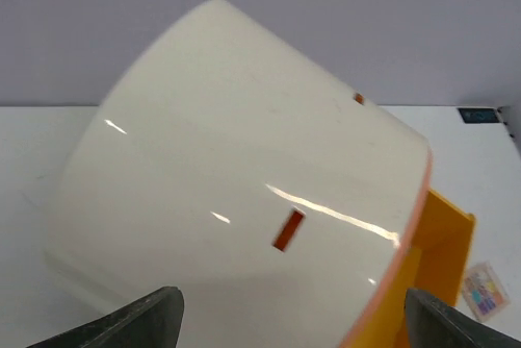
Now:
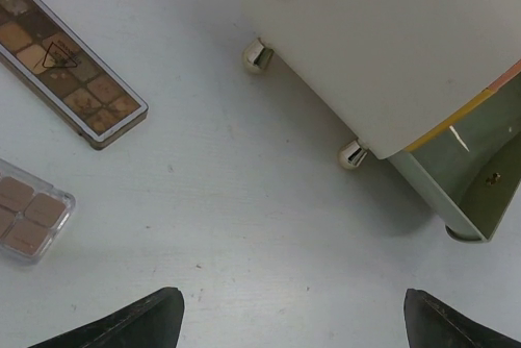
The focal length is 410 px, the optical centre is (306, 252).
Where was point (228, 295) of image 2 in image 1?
out of view
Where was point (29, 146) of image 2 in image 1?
out of view
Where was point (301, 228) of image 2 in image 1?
out of view
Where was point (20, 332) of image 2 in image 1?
out of view
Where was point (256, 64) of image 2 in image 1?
hidden
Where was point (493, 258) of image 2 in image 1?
out of view
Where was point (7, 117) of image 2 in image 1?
out of view
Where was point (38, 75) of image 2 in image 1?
out of view
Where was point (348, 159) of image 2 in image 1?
out of view
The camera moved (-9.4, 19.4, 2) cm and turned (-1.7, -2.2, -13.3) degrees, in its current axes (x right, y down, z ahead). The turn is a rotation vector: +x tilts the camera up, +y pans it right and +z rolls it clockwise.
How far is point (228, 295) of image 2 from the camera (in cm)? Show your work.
Same point in image 1: out of view, so can't triangulate
Estimated depth ≈ 32.0 cm
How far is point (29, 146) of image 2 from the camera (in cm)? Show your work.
Same point in image 1: out of view, so can't triangulate
Estimated depth ≈ 28.1 cm
